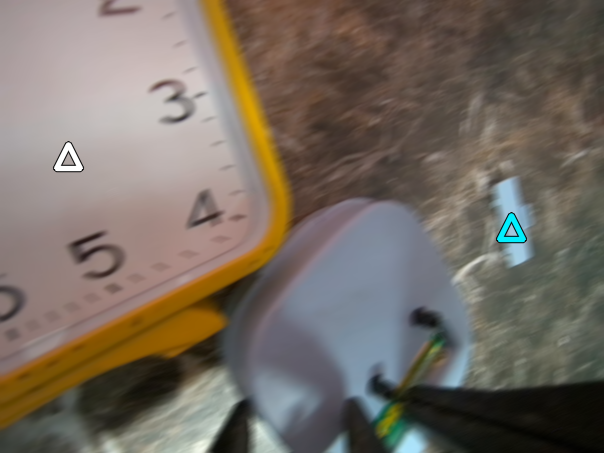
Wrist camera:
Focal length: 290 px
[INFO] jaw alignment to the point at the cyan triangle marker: right: 5.9 inches / up: 0.4 inches
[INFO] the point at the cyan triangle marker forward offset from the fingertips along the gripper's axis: 4.9 inches
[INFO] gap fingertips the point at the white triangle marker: 3.7 inches
